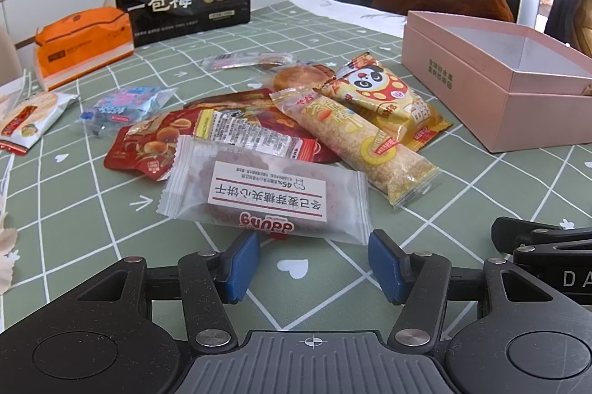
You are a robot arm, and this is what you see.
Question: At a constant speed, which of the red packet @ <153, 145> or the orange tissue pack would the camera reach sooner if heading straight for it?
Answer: The red packet

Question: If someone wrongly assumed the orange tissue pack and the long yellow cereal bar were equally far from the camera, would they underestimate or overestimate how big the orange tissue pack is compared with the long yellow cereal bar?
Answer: Underestimate

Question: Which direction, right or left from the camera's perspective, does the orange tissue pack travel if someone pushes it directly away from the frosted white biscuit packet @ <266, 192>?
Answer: Left

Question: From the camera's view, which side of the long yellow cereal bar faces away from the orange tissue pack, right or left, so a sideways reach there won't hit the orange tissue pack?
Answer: Right

